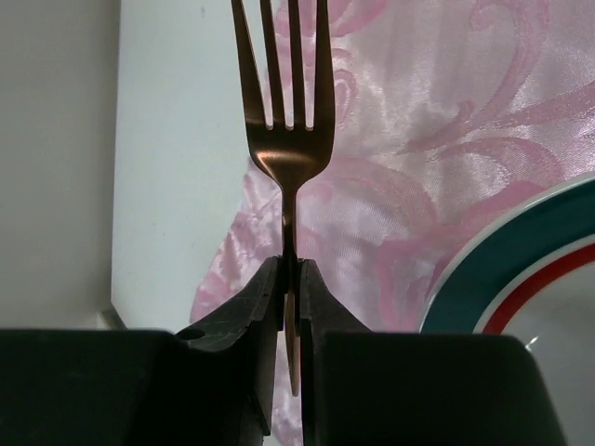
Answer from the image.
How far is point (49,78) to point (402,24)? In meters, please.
0.383 m
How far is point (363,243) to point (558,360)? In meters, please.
0.089 m
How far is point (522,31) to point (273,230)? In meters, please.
0.156 m
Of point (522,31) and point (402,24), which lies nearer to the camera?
point (522,31)
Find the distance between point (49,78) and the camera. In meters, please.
0.372 m
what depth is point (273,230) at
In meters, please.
0.226 m
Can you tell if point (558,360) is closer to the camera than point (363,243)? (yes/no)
yes
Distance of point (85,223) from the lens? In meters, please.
0.479 m
